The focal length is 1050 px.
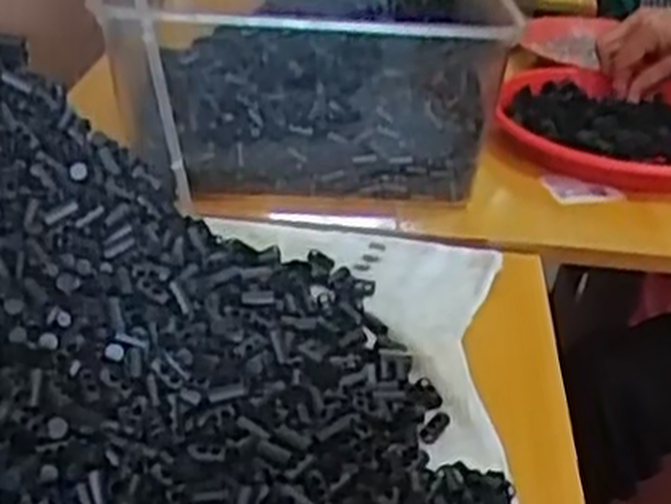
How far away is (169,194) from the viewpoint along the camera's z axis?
62.3cm

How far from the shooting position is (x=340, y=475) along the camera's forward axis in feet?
1.613

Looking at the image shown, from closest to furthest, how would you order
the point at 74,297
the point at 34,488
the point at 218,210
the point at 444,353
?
the point at 34,488 < the point at 74,297 < the point at 444,353 < the point at 218,210

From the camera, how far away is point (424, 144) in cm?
77.5

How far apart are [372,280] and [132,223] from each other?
17.0 centimetres

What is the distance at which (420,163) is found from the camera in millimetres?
776

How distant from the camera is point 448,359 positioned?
0.596m

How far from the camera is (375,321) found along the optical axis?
0.634 meters

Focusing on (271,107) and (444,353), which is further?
(271,107)

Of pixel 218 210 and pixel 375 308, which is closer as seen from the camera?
pixel 375 308

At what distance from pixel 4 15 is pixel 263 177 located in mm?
843

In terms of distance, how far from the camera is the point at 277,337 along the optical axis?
574mm

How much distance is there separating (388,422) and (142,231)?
0.169 metres

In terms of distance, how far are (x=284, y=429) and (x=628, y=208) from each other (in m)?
0.443

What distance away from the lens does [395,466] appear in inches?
20.03

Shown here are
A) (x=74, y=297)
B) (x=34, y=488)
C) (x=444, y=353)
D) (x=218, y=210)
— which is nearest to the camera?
(x=34, y=488)

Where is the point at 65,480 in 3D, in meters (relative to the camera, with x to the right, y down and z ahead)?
(-0.114, 0.096, 0.458)

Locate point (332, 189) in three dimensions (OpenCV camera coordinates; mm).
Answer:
(-2, -46, 775)

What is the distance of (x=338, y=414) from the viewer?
0.532 meters

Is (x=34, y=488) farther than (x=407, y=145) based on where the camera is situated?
No

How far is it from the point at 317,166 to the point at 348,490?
0.327m

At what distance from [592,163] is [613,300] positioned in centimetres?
26.4

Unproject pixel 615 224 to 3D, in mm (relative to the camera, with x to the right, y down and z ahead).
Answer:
(230, -22, 850)
